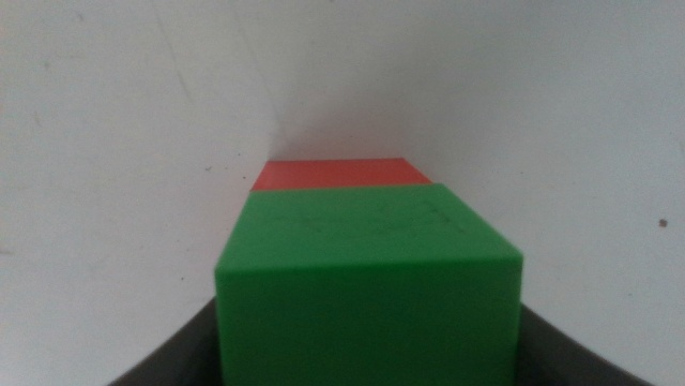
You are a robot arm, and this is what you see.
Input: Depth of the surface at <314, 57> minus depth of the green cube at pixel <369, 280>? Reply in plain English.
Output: The surface at <314, 57> sits 0.081 meters further back.
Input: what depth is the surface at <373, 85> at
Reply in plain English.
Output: It's about 0.168 meters away.
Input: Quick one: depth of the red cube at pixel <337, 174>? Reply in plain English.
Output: Around 0.158 meters.
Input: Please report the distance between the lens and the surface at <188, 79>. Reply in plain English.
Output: Its depth is about 0.165 meters.
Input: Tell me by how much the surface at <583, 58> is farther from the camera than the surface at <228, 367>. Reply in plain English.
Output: Something like 0.085 meters.
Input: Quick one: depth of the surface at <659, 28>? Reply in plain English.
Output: It's roughly 0.168 meters from the lens.
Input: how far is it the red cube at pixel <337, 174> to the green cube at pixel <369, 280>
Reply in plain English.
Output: Somewhere around 0.077 meters.
